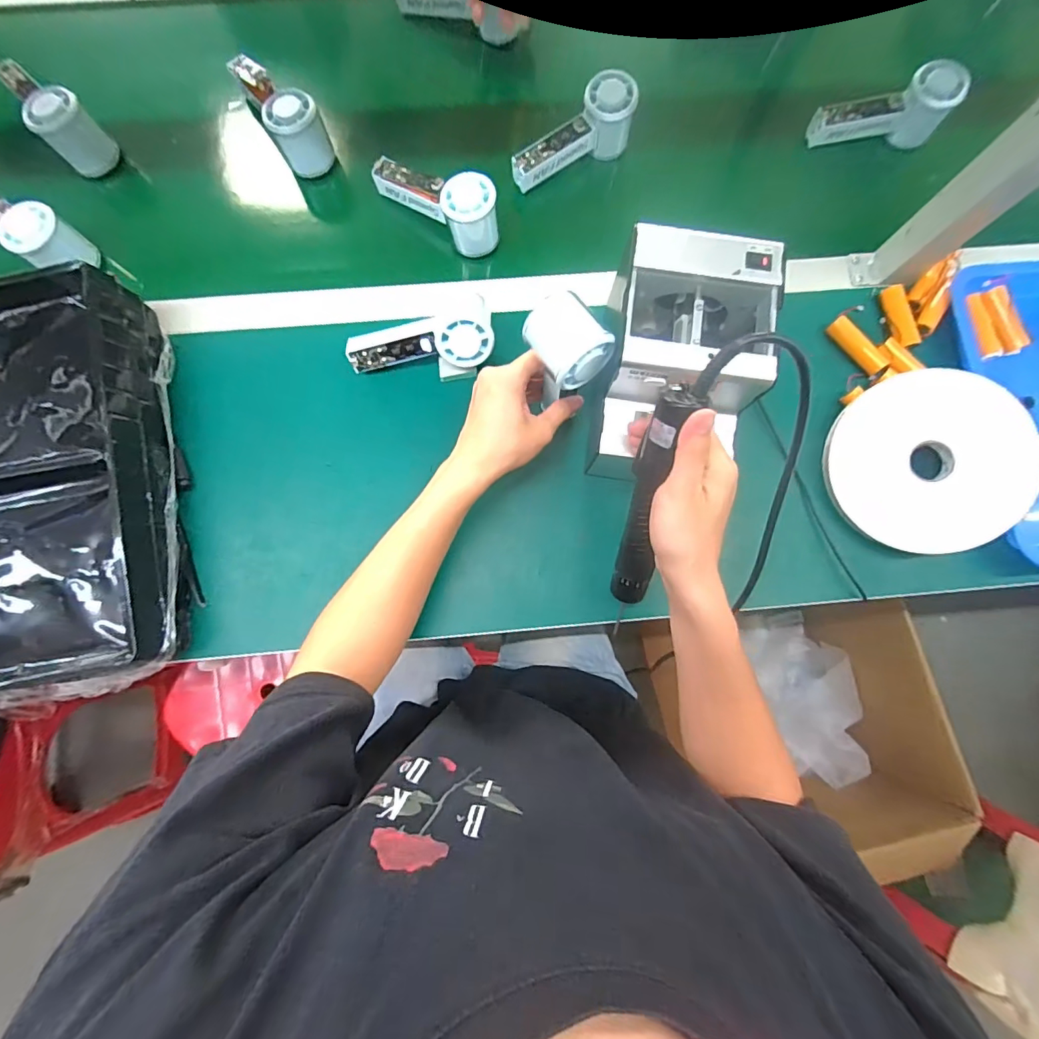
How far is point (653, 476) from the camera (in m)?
0.37
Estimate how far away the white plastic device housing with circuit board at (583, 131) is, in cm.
54.0
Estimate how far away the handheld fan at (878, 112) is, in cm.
55.3
